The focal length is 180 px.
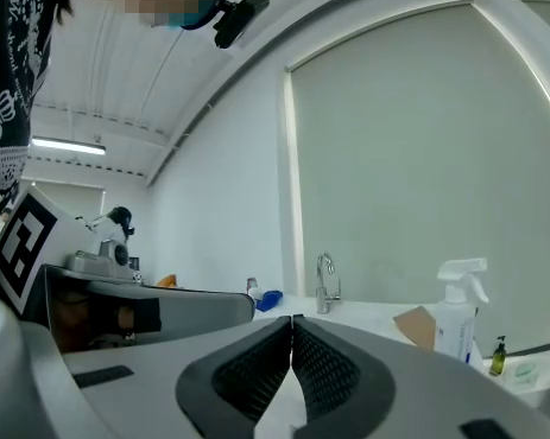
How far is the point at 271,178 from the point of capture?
104.0 centimetres

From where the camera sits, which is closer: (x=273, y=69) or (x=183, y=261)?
(x=273, y=69)

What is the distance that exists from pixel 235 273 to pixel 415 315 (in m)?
1.037

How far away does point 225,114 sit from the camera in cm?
158.0

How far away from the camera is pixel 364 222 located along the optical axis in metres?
0.811

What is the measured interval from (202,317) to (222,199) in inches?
52.76

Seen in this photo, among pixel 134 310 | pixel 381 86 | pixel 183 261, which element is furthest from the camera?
pixel 183 261

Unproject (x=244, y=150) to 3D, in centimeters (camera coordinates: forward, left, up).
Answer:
(126.9, 23.2, 51.0)

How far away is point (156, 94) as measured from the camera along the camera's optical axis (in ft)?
5.422

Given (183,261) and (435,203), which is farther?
(183,261)

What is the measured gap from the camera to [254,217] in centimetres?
109.7

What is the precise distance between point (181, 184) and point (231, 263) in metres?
1.450

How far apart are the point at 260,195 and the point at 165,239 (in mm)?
1996

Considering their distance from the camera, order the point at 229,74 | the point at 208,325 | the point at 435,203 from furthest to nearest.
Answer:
1. the point at 229,74
2. the point at 435,203
3. the point at 208,325

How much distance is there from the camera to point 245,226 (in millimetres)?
1151

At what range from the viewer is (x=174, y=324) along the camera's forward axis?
0.311 feet

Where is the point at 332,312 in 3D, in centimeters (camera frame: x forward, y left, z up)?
(63.9, -22.4, -37.6)

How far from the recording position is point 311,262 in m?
0.984

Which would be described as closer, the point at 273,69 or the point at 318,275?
the point at 318,275

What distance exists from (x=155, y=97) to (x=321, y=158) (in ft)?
6.954

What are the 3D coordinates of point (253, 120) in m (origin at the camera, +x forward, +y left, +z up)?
(1.248, 0.170, 0.742)

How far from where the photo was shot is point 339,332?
0.079m

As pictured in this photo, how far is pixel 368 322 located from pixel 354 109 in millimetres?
1086
